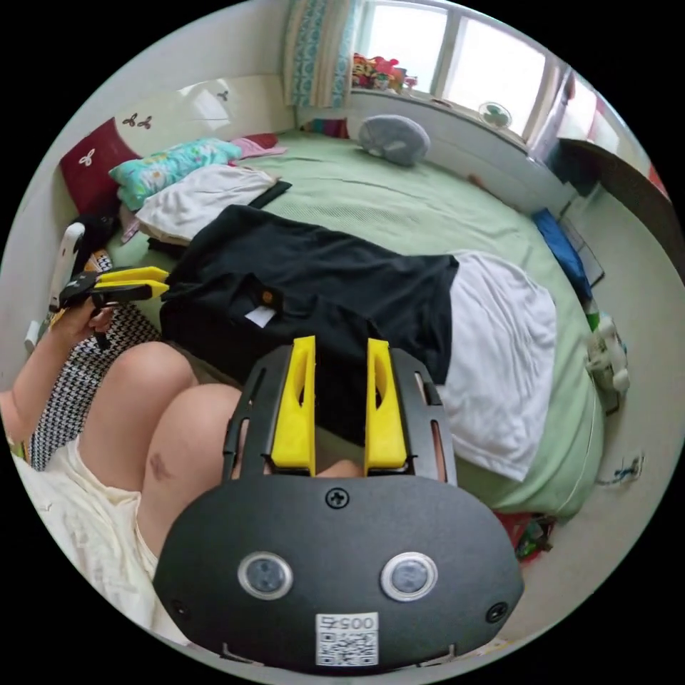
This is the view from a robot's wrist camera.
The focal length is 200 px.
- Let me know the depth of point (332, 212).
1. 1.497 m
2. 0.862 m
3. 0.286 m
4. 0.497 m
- 4
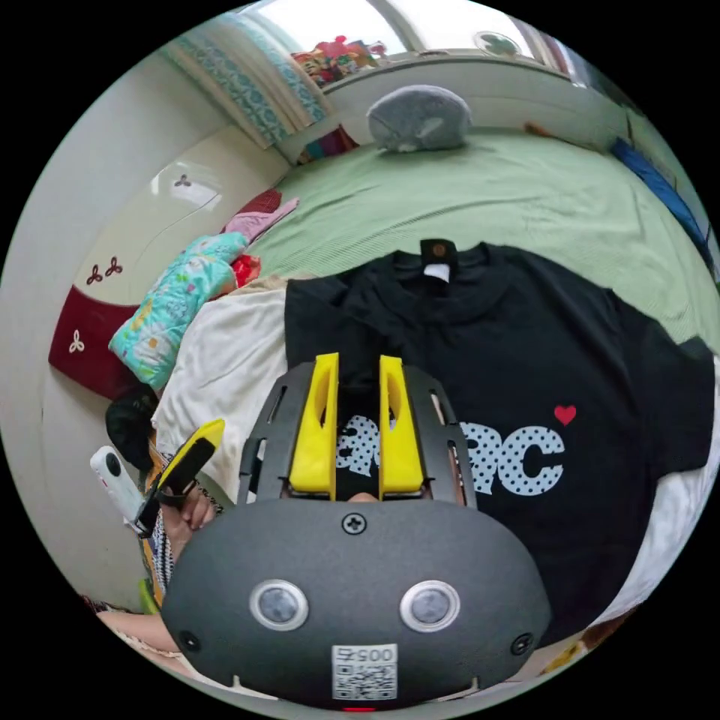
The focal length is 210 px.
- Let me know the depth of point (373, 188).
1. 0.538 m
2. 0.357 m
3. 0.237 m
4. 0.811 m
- 1
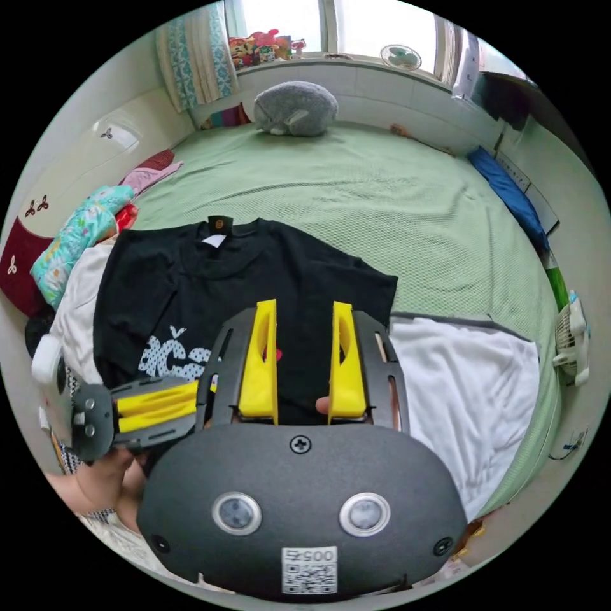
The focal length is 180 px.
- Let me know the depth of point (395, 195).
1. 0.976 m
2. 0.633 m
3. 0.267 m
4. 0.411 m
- 4
